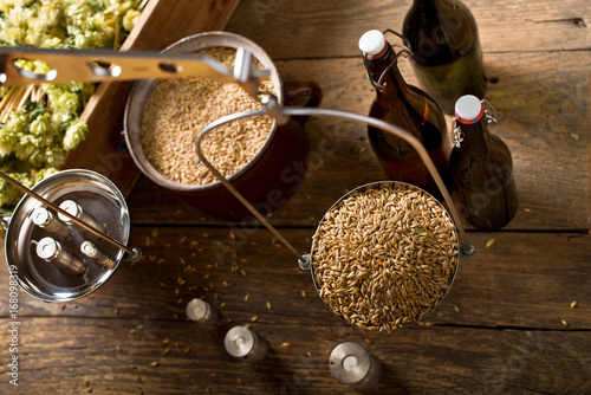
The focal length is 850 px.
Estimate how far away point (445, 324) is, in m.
0.86
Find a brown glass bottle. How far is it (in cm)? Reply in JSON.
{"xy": [404, 117], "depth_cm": 80.2}
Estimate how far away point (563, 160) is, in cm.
86.8
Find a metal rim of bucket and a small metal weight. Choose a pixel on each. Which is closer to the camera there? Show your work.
Metal rim of bucket: pixel (150, 84), depth ≈ 92.6 cm
Small metal weight: pixel (355, 366), depth ≈ 81.0 cm
Comparison: 81.0 < 92.6
Closer: small metal weight
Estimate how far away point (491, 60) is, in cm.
91.3
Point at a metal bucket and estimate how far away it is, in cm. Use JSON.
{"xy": [261, 167], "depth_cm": 85.7}
